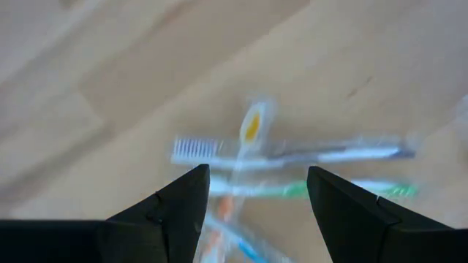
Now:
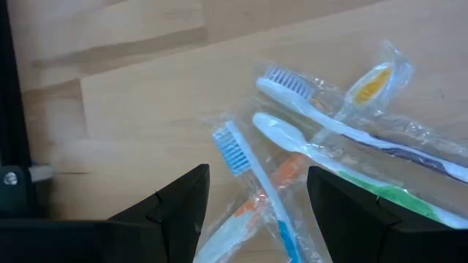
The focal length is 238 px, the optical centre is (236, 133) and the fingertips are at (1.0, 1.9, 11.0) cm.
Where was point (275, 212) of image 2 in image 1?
[232, 241]
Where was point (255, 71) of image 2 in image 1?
[166, 149]
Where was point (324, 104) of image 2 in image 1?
[226, 153]
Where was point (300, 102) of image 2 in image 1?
[210, 160]
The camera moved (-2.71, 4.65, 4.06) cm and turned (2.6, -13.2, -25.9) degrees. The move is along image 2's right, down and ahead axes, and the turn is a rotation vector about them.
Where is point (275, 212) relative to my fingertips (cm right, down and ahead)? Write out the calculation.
In image 1: (232, 241)
Lens distortion: small
Corrected for the turn = (232, 241) rotated by (-2.6, 13.2, 25.9) degrees = (235, 253)
Shift in y = 253 - 212 = 41 px
Pixels from centre = 253 - 133 = 120 px
Depth = (focal length × move down - pixels from centre × move ahead) / shift = (238 × 4.65 - 120 × 4.06) / 41 = (1106.7 - 487.2) / 41 = 619.5 / 41 = 15.1 cm
Right of the camera = (x - centre x) × depth / focal length = (275 - 236) × 15.1 / 238 = 2.5 cm
Down from the camera = (y - centre y) × depth / focal length = (212 - 133) × 15.1 / 238 = 5.0 cm
From the fingertips = (right, down, depth) - fingertips = (2.5, 5.0, 15.1) - (1.0, 1.9, 11.0) = (1.5, 3.1, 4.1) cm
Between the fingers? no
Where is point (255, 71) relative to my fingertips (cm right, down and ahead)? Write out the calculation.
In image 1: (166, 149)
Lens distortion: small
Corrected for the turn = (166, 149) rotated by (-2.6, 13.2, 25.9) degrees = (219, 140)
Shift in y = 140 - 71 = 69 px
Pixels from centre = 140 - 133 = 7 px
Depth = (focal length × move down - pixels from centre × move ahead) / shift = (238 × 4.65 - 7 × 4.06) / 69 = (1106.7 - 28.42) / 69 = 1078.28 / 69 = 15.6 cm
Right of the camera = (x - centre x) × depth / focal length = (255 - 236) × 15.6 / 238 = 1.2 cm
Down from the camera = (y - centre y) × depth / focal length = (71 - 133) × 15.6 / 238 = -4.1 cm
From the fingertips = (right, down, depth) - fingertips = (1.2, -4.1, 15.6) - (1.0, 1.9, 11.0) = (0.2, -6.0, 4.6) cm
Between the fingers? no
